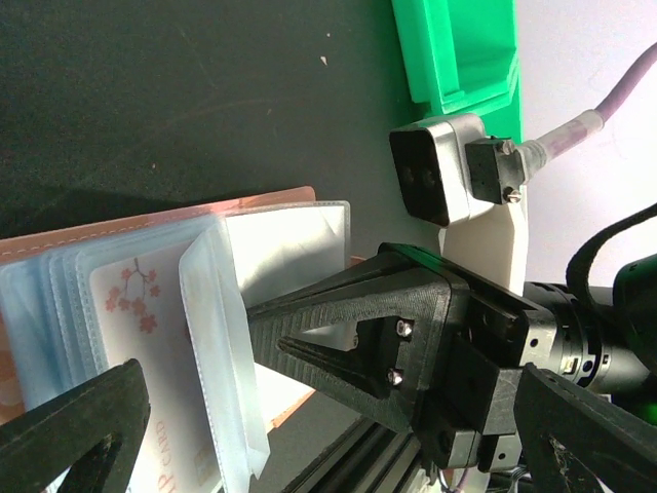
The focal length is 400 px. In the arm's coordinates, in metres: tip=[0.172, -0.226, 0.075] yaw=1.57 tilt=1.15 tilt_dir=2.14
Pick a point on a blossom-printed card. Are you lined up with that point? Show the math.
Blossom-printed card: at (136, 292)
Going straight down, the gripper lands at: (208, 369)
Offset right in the image ≈ -0.018 m
Offset up in the image ≈ 0.022 m
Image right, in the arm's axes = (cos(yaw), sin(yaw)) = (cos(1.57), sin(1.57)) = (0.001, 1.000)
Image up, in the arm's axes = (-sin(yaw), cos(yaw)) = (-1.000, 0.001)
Move = offset right × image right + offset up × image up = -0.018 × (0.001, 1.000) + 0.022 × (-1.000, 0.001) = (-0.022, -0.018) m
Target = tip + move = (0.172, -0.226) + (-0.022, -0.018) = (0.150, -0.244) m
Length of the move = √((-0.022)² + (-0.018)²) = 0.028 m
Lined up (within 0.02 m)? 0.028 ≥ 0.02, so no
